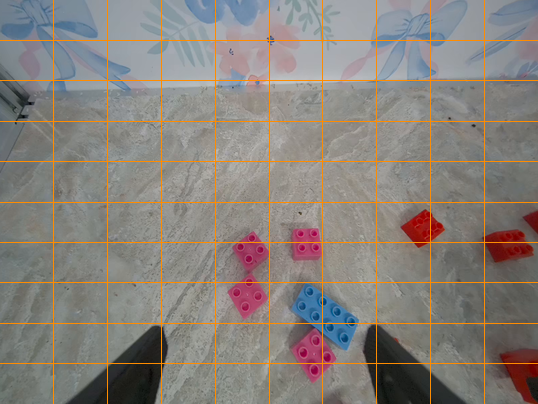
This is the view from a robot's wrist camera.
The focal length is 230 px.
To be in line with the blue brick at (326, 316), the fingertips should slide 2.4in to the right.
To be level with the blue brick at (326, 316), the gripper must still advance 3.9in.
